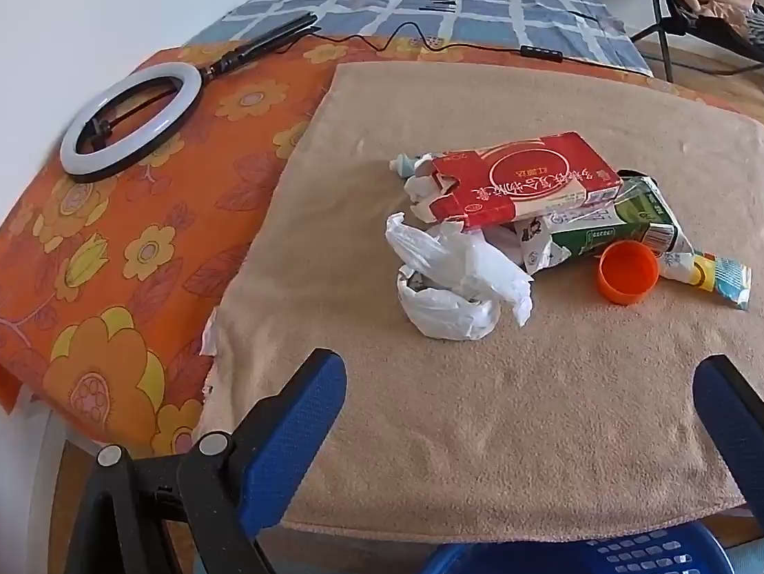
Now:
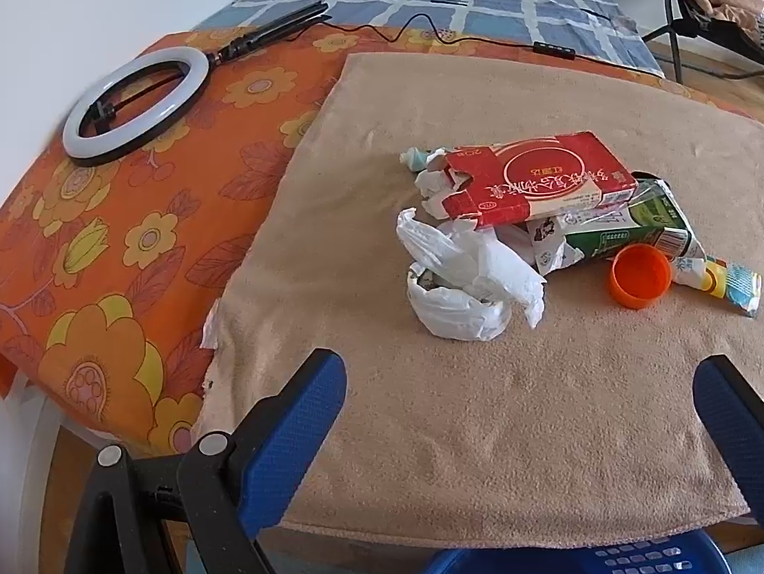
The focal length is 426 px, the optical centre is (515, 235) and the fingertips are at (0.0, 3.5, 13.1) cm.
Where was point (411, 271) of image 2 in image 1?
[401, 273]
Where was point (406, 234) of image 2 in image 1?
[394, 238]
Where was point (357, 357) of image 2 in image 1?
[351, 358]
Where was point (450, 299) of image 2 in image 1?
[439, 299]
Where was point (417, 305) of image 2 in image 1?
[407, 307]
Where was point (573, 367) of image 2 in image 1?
[563, 363]
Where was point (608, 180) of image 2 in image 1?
[593, 179]
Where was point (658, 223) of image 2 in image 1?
[644, 219]
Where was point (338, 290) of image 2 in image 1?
[331, 295]
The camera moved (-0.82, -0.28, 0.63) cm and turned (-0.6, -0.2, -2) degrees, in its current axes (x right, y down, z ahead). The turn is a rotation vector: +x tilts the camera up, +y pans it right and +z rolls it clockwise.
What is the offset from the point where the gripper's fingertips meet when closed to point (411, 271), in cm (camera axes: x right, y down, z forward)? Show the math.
In image 1: (401, 273)
Lens distortion: small
With the camera's turn undone = (401, 273) rotated by (0.6, 0.2, 2) degrees = (402, 265)
Parallax in x = 402 - 411 = -9 px, too small to triangulate
Estimated depth ≈ 24.7 cm
Right of the camera ≈ -6.2 cm
Down from the camera ≈ 2.1 cm
From the fingertips = (right, down, depth) - fingertips = (-6.2, 2.1, 24.7) - (0.0, 3.5, 13.1) = (-6.2, -1.4, 11.6) cm
Between the fingers? no
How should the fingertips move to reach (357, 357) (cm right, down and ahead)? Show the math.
In image 1: (351, 358)
Lens distortion: too large to triangulate
Estimated depth ≈ 24.3 cm
Right of the camera ≈ -9.7 cm
Down from the camera ≈ 7.5 cm
From the fingertips = (right, down, depth) - fingertips = (-9.7, 7.5, 24.3) - (0.0, 3.5, 13.1) = (-9.7, 4.0, 11.2) cm
Between the fingers? no
